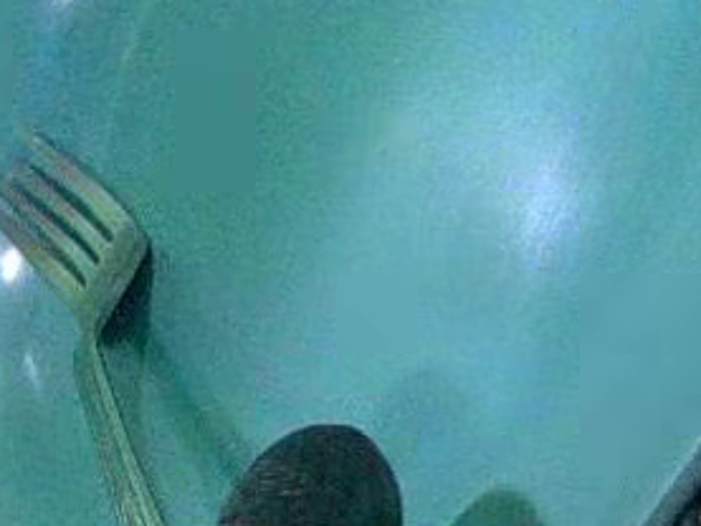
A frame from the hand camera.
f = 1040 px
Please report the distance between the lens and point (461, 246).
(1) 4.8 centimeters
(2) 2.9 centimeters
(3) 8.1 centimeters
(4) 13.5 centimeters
(4) 13.5 centimeters
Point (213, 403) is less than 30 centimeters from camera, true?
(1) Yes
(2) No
(1) Yes
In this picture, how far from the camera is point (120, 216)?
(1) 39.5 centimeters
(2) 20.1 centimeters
(2) 20.1 centimeters
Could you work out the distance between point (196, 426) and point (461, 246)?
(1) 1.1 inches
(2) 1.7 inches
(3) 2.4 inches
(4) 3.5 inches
(3) 2.4 inches
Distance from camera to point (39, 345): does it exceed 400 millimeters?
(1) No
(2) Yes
(1) No
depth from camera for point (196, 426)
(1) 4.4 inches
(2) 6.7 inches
(2) 6.7 inches
